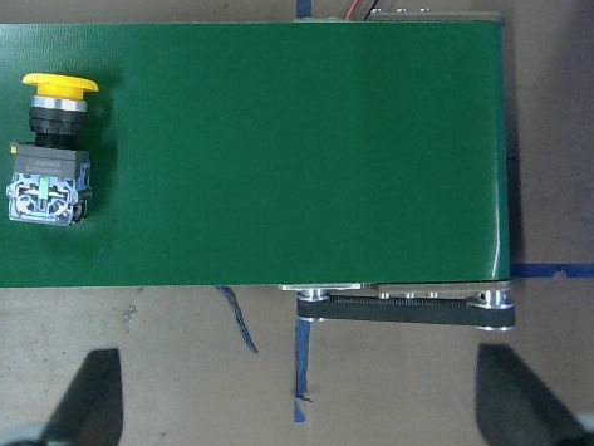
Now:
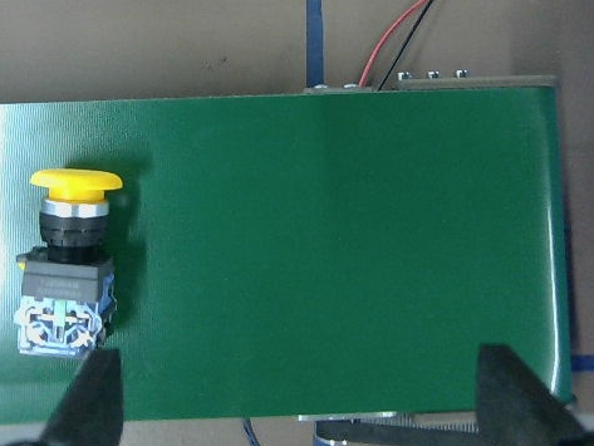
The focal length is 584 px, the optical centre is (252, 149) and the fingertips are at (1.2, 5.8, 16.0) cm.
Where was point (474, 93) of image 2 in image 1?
[431, 25]
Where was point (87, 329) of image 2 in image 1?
[66, 202]
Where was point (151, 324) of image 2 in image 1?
[121, 209]
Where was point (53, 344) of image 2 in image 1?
[37, 213]
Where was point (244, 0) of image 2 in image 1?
out of view
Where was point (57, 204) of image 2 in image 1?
[43, 98]
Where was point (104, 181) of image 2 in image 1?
[84, 82]
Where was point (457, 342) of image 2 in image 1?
[412, 228]
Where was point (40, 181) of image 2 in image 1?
[30, 80]
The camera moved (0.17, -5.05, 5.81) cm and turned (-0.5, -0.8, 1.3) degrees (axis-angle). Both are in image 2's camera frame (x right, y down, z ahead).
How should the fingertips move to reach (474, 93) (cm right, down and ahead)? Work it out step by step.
In image 1: (431, 25)
Lens distortion: small
With the camera's turn undone = (431, 25) rotated by (0.5, 0.8, -1.3) degrees = (437, 15)
Disparity in y = 15 − 93 = -78 px
Pixels from centre = 15 − 149 = -134 px
Depth = (focal length × move down − pixels from centre × move ahead) ÷ disparity = (584 × (-5.05) − (-134) × 5.81) ÷ (-78) = (-2949.2 − (-778.54)) ÷ (-78) = -2170.66 ÷ (-78) = 27.8 cm
Right of the camera = (x − centre x) × depth ÷ focal length = (474 − 252) × 27.8 ÷ 584 = 10.6 cm
Down from the camera = (y − centre y) × depth ÷ focal length = (93 − 149) × 27.8 ÷ 584 = -2.7 cm
Offset = (right, down, depth) − fingertips = (10.6, -2.7, 27.8) − (1.2, 5.8, 16.0) = (9.4, -8.5, 11.8) cm
Is that point where the fingertips would close? no
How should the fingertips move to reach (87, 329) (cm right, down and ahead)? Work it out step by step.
In image 1: (66, 202)
Lens distortion: small
With the camera's turn undone = (66, 202) rotated by (0.5, 0.8, -1.3) degrees = (76, 201)
Disparity in y = 201 − 329 = -128 px
Pixels from centre = 201 − 149 = 52 px
Depth = (focal length × move down − pixels from centre × move ahead) ÷ disparity = (584 × (-5.05) − 52 × 5.81) ÷ (-128) = (-2949.2 − 302.12) ÷ (-128) = -3251.32 ÷ (-128) = 25.4 cm
Right of the camera = (x − centre x) × depth ÷ focal length = (87 − 252) × 25.4 ÷ 584 = -7.2 cm
Down from the camera = (y − centre y) × depth ÷ focal length = (329 − 149) × 25.4 ÷ 584 = 7.8 cm
Offset = (right, down, depth) − fingertips = (-7.2, 7.8, 25.4) − (1.2, 5.8, 16.0) = (-8.4, 2.0, 9.4) cm
Is that point where the fingertips would close? no
